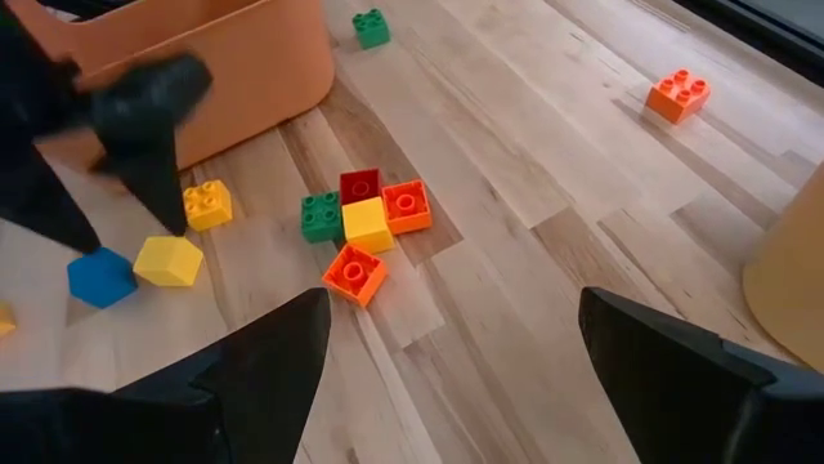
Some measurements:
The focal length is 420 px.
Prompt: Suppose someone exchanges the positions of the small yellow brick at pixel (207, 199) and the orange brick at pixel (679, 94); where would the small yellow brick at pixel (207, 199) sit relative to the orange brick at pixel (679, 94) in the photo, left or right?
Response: right

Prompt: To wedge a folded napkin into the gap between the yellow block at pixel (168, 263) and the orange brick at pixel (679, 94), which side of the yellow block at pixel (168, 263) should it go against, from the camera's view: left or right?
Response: right

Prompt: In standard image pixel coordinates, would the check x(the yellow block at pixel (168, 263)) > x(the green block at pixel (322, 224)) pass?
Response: no

